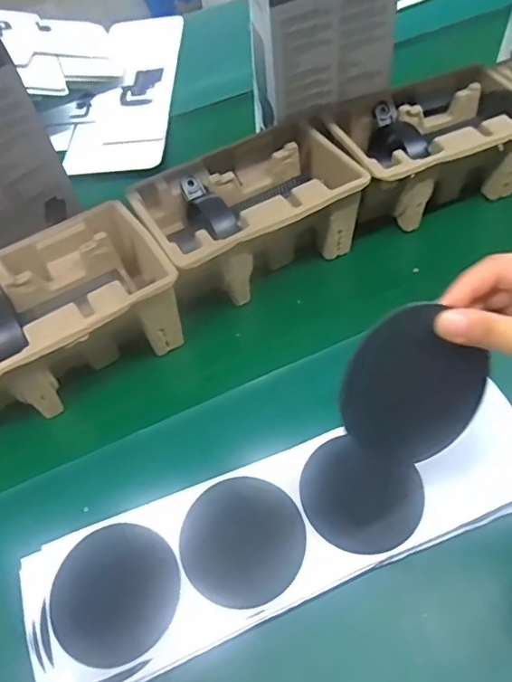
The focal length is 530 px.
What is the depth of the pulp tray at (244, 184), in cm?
58.7
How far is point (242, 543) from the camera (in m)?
0.397
